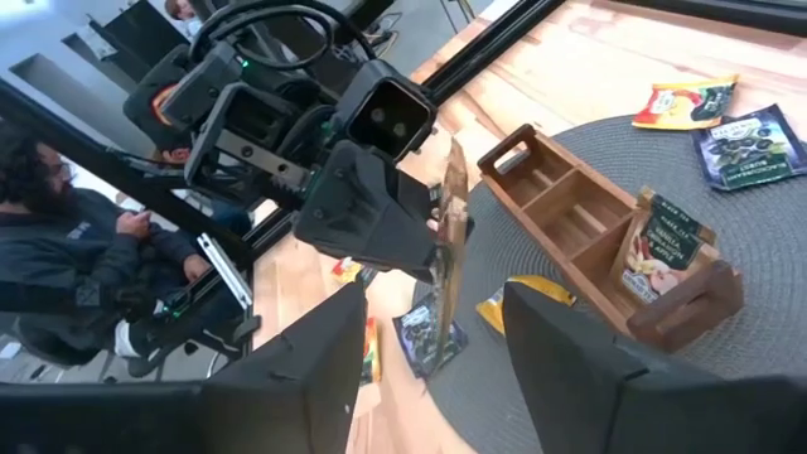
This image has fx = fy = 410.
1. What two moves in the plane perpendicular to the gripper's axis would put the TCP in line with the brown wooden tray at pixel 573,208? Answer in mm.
To center the brown wooden tray at pixel 573,208 on the tool axis, the gripper moves 160 millimeters to the right and 66 millimeters down.
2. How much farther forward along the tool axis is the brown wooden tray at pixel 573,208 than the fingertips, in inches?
11.4 inches forward.
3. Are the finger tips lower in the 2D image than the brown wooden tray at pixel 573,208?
Yes.
